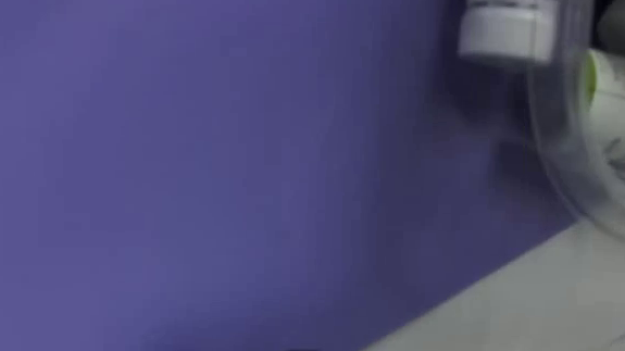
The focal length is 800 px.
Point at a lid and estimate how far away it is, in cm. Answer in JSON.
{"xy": [503, 32], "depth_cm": 16.5}
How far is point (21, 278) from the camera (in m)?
0.148
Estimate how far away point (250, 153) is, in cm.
16.5
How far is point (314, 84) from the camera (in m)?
0.169
